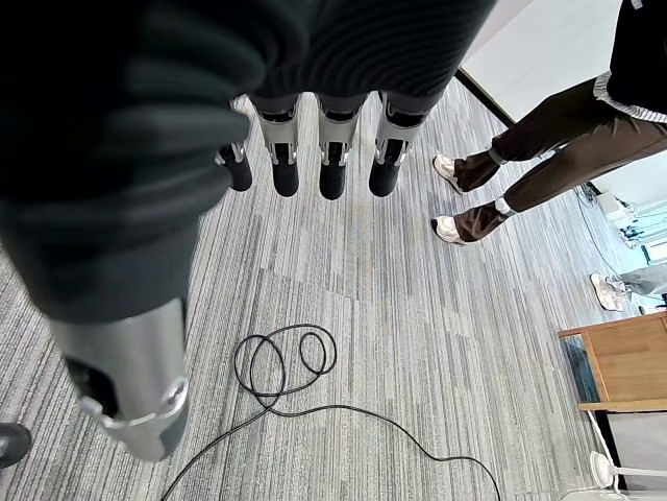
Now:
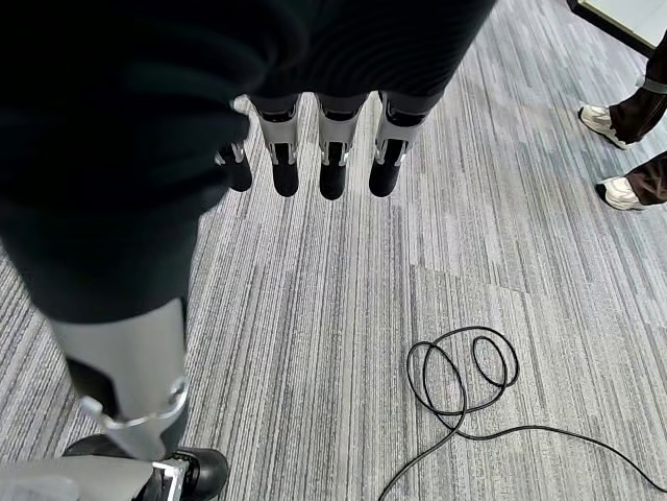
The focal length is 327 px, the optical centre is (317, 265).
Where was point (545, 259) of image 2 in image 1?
[378, 274]
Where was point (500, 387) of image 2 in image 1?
[317, 374]
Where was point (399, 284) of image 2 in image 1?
[246, 284]
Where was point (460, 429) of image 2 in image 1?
[274, 408]
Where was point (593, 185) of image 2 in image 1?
[430, 219]
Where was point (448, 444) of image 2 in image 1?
[261, 420]
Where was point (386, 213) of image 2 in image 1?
[246, 220]
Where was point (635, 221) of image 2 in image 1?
[456, 252]
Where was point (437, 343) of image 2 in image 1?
[270, 337]
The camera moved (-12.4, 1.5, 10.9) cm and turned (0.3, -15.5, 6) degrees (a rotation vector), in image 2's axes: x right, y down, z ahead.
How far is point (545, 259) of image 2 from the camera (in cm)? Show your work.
Same point in image 1: (378, 274)
Lens distortion: small
Corrected for the turn = (378, 274) rotated by (-0.3, 15.5, -6) degrees = (478, 265)
Disparity in x = 478 − 545 = -67 px
Pixels from centre = 478 − 317 = 161 px
Depth = (focal length × move right − pixels from centre × move ahead) ÷ disparity = (327 × (-12.4) − 161 × 10.9) ÷ (-67) = (-4054.8 − 1754.9) ÷ (-67) = -5809.7 ÷ (-67) = 86.7 cm
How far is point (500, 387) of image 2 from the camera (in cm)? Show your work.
Same point in image 1: (317, 374)
Lens distortion: small
Corrected for the turn = (317, 374) rotated by (-0.3, 15.5, -6) degrees = (420, 375)
Disparity in x = 420 − 500 = -80 px
Pixels from centre = 420 − 317 = 103 px
Depth = (focal length × move right − pixels from centre × move ahead) ÷ disparity = (327 × (-12.4) − 103 × 10.9) ÷ (-80) = (-4054.8 − 1122.7) ÷ (-80) = -5177.5 ÷ (-80) = 64.7 cm
